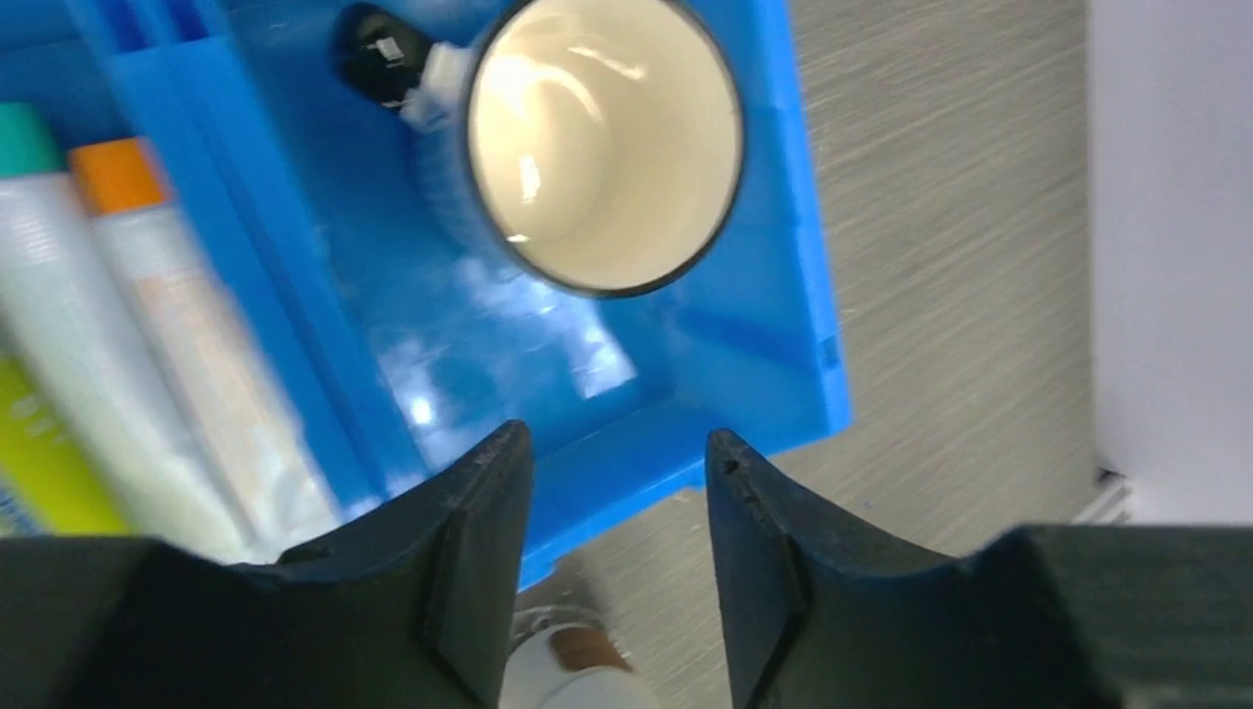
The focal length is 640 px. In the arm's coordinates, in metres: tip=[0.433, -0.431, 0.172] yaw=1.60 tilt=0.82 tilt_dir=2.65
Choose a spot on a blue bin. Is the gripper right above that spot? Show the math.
Blue bin: pixel (424, 347)
Spot straight below the gripper: (467, 346)
Offset right in the picture ≈ -0.017 m
Offset up in the picture ≈ 0.000 m
Picture right, in the arm's axes = (cos(yaw), sin(yaw)) = (cos(1.60), sin(1.60)) = (-0.029, 1.000)
Picture up, in the arm's axes = (-sin(yaw), cos(yaw)) = (-1.000, -0.029)
Move = offset right * picture right + offset up * picture up = -0.017 * (-0.029, 1.000) + 0.000 * (-1.000, -0.029) = (0.000, -0.017) m
Target = tip + move = (0.433, -0.431) + (0.000, -0.017) = (0.433, -0.448) m
Distance to move = sqrt(0.000^2 + (-0.017)^2) = 0.017 m
Lined up (within 0.02 m)? 0.017 < 0.02, so yes
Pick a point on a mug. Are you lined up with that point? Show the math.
Mug: pixel (577, 117)
Spot straight below the gripper: (467, 346)
Offset right in the picture ≈ 0.044 m
Offset up in the picture ≈ 0.092 m
Picture right, in the arm's axes = (cos(yaw), sin(yaw)) = (cos(1.60), sin(1.60)) = (-0.029, 1.000)
Picture up, in the arm's axes = (-sin(yaw), cos(yaw)) = (-1.000, -0.029)
Move = offset right * picture right + offset up * picture up = 0.044 * (-0.029, 1.000) + 0.092 * (-1.000, -0.029) = (-0.093, 0.041) m
Target = tip + move = (0.433, -0.431) + (-0.093, 0.041) = (0.340, -0.390) m
Distance to move = sqrt((-0.093)^2 + 0.041^2) = 0.102 m
Lined up (within 0.02 m)? 0.102 >= 0.02, so no
